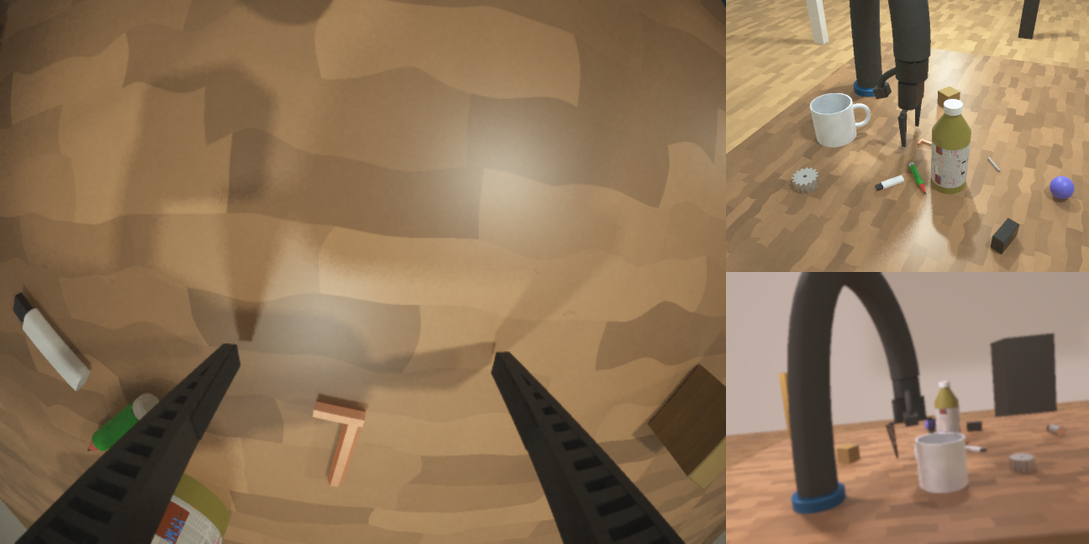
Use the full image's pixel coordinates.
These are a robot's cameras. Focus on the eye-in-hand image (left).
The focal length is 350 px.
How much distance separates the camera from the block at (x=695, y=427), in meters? 0.091m
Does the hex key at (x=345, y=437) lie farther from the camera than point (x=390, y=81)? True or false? True
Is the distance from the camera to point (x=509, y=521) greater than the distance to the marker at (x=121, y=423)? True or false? True
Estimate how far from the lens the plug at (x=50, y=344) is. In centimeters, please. 10.9cm
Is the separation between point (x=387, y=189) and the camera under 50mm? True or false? False
